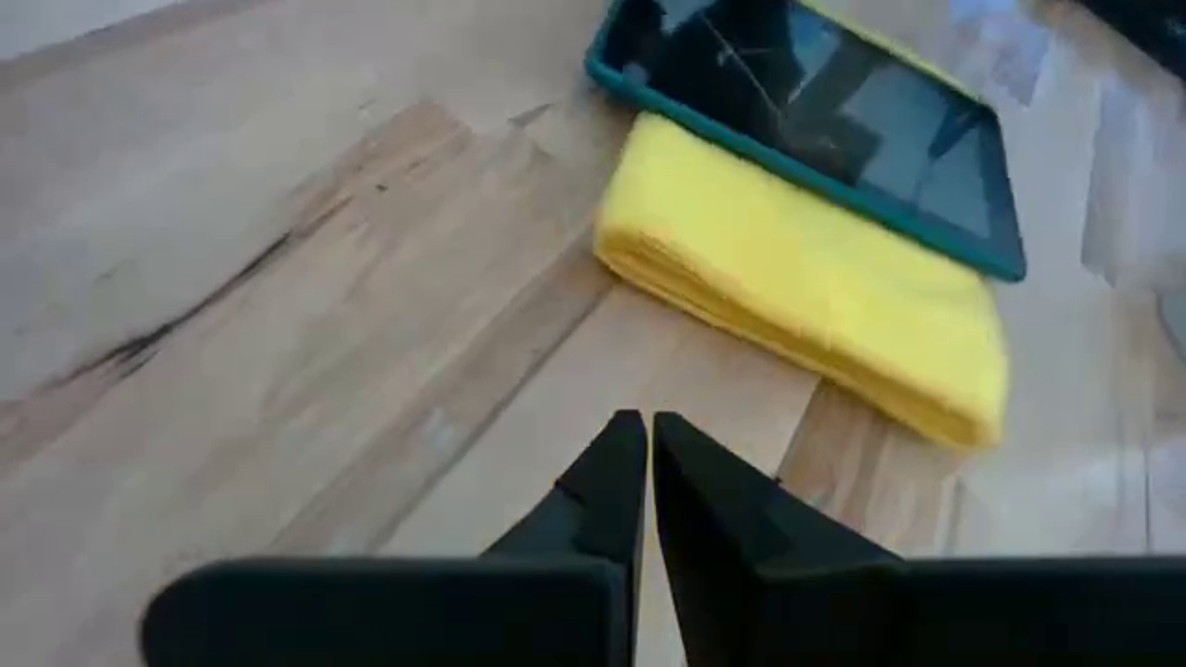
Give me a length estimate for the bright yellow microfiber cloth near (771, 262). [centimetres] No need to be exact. 15
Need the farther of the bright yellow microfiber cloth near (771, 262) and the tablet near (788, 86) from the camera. tablet
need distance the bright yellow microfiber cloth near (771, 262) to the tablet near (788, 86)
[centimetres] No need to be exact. 9
